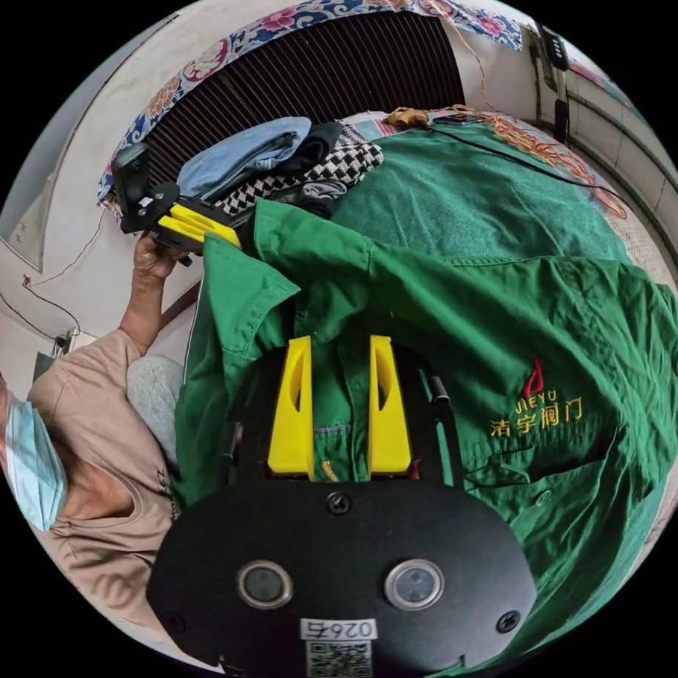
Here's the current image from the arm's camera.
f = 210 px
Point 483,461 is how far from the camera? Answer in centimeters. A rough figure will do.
15 cm

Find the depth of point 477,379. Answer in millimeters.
173 mm

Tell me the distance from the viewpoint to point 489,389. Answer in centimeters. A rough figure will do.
17 cm

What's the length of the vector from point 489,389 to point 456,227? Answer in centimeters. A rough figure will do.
25 cm

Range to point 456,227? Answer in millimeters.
269 mm

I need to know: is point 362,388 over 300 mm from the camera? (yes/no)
no

